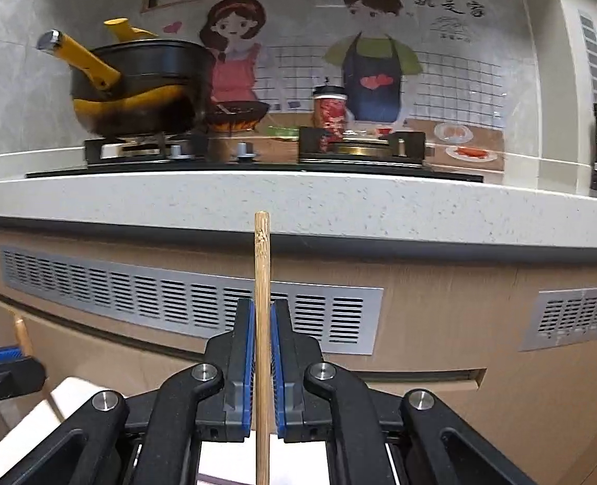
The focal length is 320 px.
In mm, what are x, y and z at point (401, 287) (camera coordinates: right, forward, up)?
(102, 306, -45)

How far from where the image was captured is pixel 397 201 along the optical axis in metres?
0.26

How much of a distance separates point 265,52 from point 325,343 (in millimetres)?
767

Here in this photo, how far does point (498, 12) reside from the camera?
633 mm

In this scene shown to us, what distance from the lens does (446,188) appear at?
0.25 meters

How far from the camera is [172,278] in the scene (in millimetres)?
333

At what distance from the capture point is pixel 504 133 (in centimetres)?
74.3

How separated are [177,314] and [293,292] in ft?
0.45

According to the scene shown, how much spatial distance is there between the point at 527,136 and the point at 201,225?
36.77 inches

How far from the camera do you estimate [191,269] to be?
12.88 inches

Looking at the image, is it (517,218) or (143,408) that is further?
(517,218)

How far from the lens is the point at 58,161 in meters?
0.67

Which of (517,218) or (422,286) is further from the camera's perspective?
(422,286)

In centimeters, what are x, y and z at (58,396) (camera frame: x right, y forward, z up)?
(-36.0, 35.4, -25.0)

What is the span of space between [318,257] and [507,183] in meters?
0.75

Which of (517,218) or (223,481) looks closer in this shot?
(223,481)

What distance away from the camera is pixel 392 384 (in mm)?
348

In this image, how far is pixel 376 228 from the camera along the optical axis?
0.27 meters

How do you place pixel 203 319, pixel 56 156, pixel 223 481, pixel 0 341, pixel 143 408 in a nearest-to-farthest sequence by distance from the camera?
pixel 143 408 < pixel 223 481 < pixel 203 319 < pixel 0 341 < pixel 56 156

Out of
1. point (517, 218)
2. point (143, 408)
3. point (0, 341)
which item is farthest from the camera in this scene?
point (0, 341)

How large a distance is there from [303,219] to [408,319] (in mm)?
155

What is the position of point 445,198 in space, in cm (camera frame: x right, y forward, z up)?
(12.7, 25.4, 3.6)

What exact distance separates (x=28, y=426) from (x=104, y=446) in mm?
455
